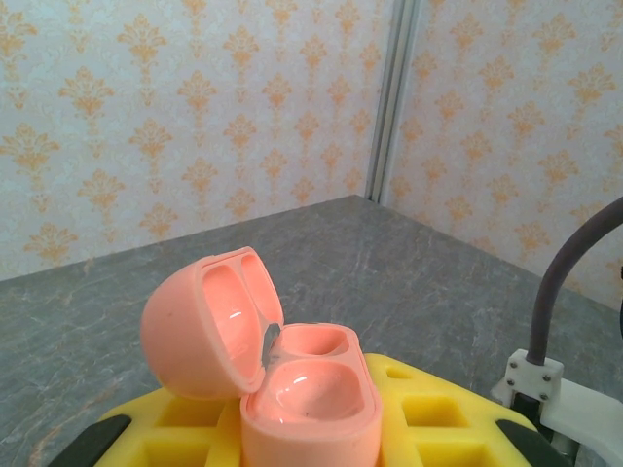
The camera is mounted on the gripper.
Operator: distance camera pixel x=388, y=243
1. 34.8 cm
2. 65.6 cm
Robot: 2
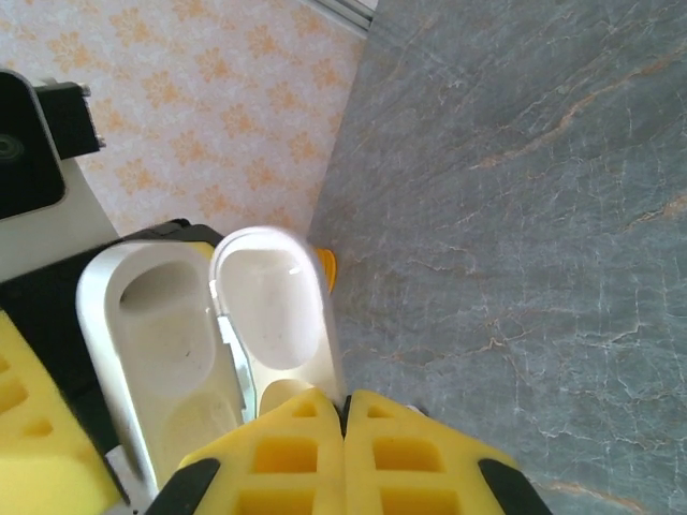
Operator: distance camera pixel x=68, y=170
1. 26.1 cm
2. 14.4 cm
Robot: 2
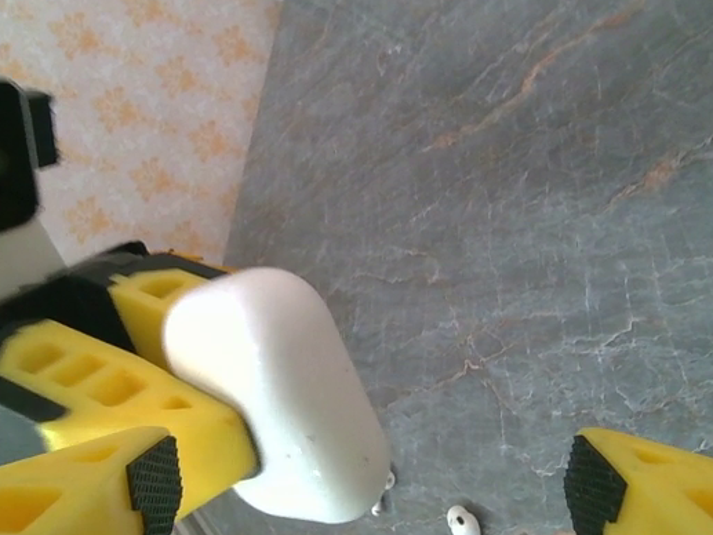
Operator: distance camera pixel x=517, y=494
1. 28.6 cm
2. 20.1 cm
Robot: 1
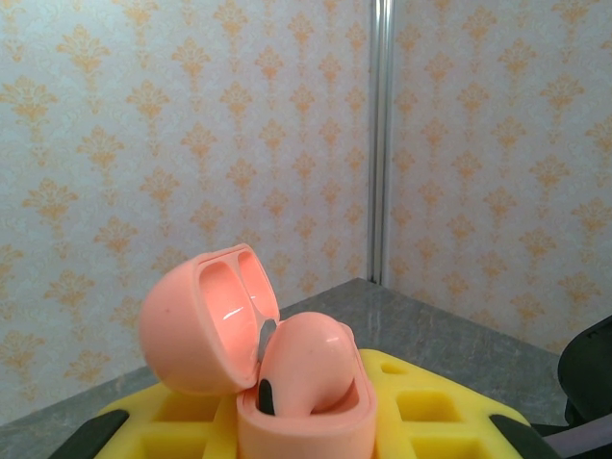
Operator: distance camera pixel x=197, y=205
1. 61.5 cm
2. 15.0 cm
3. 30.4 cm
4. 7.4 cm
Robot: 1
